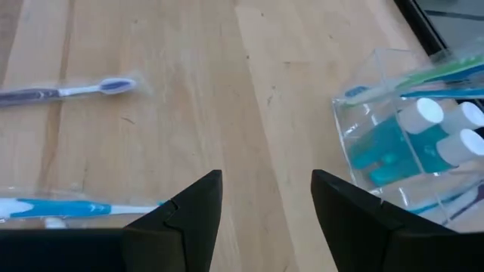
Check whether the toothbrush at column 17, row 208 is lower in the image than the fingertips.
Yes.

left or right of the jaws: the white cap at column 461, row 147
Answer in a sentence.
To line up with the white cap at column 461, row 147, the gripper must shift right.

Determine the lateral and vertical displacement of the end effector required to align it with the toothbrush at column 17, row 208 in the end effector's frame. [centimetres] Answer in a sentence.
To center the toothbrush at column 17, row 208 on the tool axis, the gripper moves 17.8 centimetres to the left and 5.7 centimetres down.

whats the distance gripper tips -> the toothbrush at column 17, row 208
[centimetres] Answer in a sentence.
The separation between the fingertips and the toothbrush at column 17, row 208 measures 19.4 centimetres.

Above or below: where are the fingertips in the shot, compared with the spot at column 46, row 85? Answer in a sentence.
The fingertips appear below the spot at column 46, row 85 in the shot.

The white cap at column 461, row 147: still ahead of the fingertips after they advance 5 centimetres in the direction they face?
Yes.

